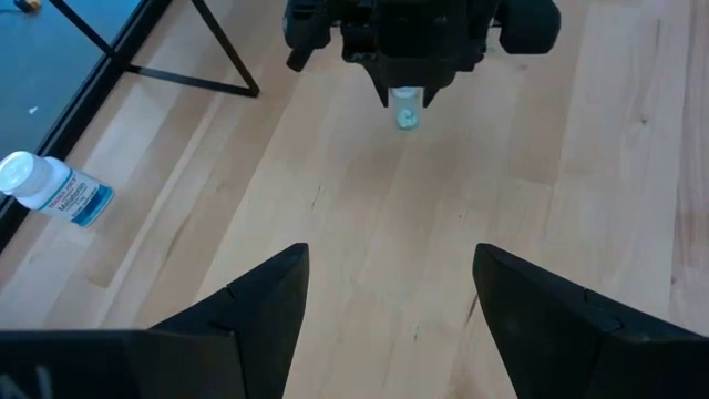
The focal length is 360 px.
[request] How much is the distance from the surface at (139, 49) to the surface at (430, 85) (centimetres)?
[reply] About 44.0cm
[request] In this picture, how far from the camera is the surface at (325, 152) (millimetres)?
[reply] About 370mm
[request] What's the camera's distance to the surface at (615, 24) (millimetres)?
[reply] About 371mm
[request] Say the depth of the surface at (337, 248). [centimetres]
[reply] About 33.0cm
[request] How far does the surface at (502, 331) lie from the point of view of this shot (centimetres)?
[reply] About 8.8cm
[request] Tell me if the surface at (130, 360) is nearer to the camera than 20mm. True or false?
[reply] False
